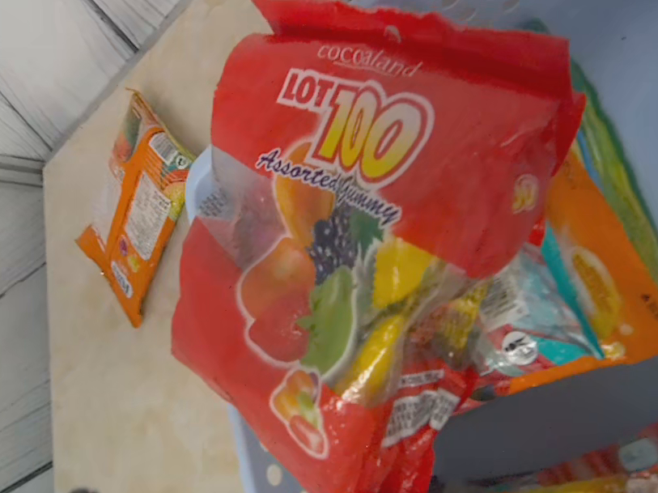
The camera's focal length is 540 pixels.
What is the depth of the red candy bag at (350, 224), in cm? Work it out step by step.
Actual size ≈ 14.6 cm
Edges: (264, 443), (434, 15)
Apparent size = √((434 - 264)² + (443 - 15)²) = 461 px
Distance = focal length × actual size / apparent size = 540 × 14.6 / 461 = 17.1 cm
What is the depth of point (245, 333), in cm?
20.6
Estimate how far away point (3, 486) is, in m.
0.603
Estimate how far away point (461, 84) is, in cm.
15.9
